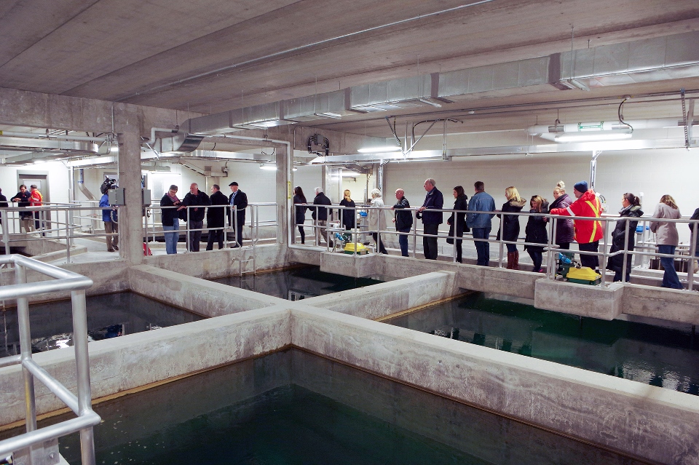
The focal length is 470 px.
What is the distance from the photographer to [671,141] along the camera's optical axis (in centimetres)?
949

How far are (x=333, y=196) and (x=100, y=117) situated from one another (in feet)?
30.9

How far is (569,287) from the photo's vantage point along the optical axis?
6.59m

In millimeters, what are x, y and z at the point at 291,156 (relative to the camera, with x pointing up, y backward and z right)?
(2031, -12586, -1538)

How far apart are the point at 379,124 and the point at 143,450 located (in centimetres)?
1071

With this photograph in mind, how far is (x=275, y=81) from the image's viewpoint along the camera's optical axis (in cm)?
812

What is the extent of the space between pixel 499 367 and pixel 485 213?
15.7ft

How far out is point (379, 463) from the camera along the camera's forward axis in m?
3.59

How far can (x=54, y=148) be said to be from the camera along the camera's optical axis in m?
12.1

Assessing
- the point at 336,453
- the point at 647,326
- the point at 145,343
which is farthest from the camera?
the point at 647,326

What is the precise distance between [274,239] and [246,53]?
28.3 ft

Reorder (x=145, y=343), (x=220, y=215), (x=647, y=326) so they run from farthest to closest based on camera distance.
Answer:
(x=220, y=215), (x=647, y=326), (x=145, y=343)

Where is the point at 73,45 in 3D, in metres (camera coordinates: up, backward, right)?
(2.35, -5.96, -3.48)

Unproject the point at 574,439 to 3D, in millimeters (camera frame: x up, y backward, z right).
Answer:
(-1721, -3943, 1870)

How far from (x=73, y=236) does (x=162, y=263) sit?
1.82 meters

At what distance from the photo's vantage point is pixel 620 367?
5.44 m

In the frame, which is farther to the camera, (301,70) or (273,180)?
(273,180)

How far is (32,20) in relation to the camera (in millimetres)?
5062

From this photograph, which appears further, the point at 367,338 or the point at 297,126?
the point at 297,126

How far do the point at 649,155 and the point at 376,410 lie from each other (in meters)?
11.0

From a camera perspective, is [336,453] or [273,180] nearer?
[336,453]

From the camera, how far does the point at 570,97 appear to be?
9.48m

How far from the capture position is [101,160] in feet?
49.7
